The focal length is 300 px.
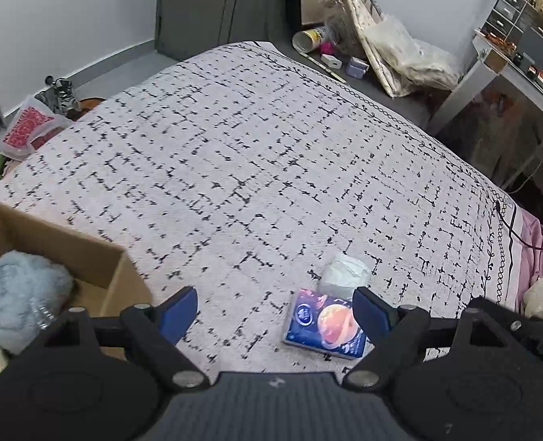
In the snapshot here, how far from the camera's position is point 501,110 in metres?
0.623

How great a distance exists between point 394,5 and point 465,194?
2.363ft

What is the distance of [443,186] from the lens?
419mm

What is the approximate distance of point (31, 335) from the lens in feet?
0.524

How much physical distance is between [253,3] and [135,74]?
0.657 m

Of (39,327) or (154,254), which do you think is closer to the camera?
(39,327)

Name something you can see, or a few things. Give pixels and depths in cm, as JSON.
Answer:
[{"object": "patterned bedspread", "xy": [239, 153], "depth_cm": 37.5}, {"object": "open cardboard box", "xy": [54, 250], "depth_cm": 20.1}, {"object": "small white soft packet", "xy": [344, 272], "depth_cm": 27.0}]

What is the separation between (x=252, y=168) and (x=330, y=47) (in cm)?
53.9

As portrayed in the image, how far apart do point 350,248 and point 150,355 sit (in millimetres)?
280

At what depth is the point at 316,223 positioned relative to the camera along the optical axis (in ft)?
1.091

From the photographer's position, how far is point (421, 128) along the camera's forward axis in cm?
60.3

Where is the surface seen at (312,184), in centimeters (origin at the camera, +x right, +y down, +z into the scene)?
(5.1, -4.4, 36.9)

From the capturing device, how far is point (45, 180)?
29.5 cm

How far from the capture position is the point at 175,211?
31.0 centimetres

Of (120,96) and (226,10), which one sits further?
(226,10)

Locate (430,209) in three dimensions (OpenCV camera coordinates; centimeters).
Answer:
(22.7, -1.5, 38.7)

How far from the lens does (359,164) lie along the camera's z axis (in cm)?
41.5

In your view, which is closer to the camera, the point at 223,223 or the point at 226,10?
the point at 223,223
